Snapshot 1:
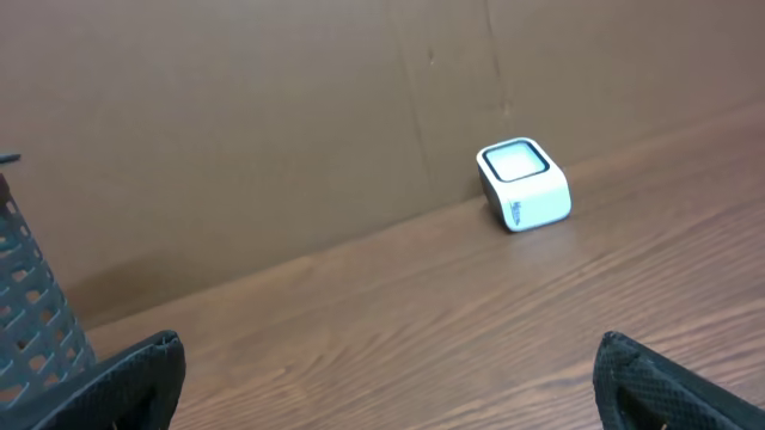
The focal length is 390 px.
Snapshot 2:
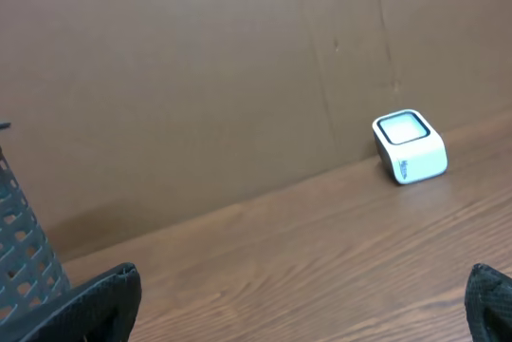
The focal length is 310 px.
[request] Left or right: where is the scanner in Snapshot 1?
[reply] right
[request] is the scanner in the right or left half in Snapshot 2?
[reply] right
